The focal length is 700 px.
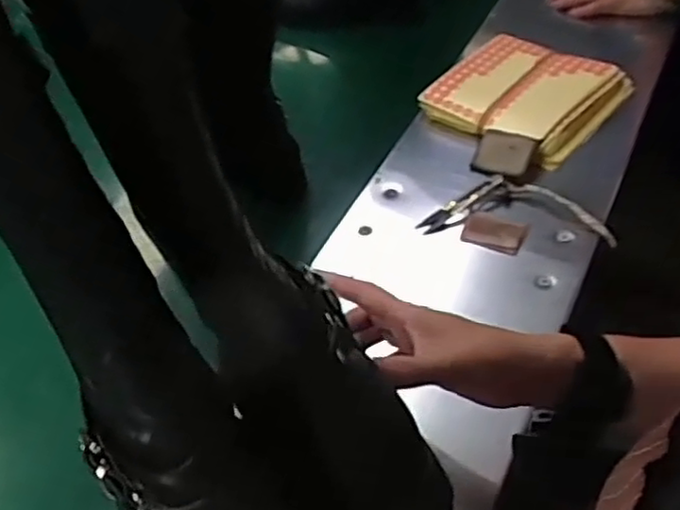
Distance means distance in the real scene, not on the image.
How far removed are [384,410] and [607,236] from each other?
0.428 metres

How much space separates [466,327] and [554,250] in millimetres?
253

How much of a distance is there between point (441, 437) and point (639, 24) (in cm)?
68.8

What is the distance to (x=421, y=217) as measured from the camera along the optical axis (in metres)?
0.743

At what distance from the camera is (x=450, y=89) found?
841 mm

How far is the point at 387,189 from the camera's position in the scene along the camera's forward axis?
77.1 cm

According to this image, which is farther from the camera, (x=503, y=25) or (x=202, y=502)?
(x=503, y=25)

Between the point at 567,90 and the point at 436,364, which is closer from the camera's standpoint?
the point at 436,364

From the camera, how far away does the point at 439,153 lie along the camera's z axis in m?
0.803

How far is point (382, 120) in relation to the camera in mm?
843

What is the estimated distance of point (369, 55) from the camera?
1.135 meters

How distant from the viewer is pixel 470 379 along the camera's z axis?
43.5cm

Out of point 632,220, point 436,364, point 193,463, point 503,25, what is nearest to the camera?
point 193,463

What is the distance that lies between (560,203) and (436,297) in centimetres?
16.7

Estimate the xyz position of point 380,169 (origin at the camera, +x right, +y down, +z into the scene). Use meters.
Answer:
(0.045, -0.096, 0.786)

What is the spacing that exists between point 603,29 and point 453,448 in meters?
0.673

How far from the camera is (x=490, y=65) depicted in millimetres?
866

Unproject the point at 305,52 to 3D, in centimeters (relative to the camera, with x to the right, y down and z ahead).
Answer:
(-5.3, -30.9, 106.7)

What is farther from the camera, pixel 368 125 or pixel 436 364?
pixel 368 125

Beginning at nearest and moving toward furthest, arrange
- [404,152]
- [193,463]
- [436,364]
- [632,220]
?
[193,463]
[436,364]
[404,152]
[632,220]

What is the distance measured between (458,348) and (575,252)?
287 mm

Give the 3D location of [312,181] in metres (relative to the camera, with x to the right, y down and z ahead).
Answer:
(-0.033, -0.087, 0.832)

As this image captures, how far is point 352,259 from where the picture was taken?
0.704m
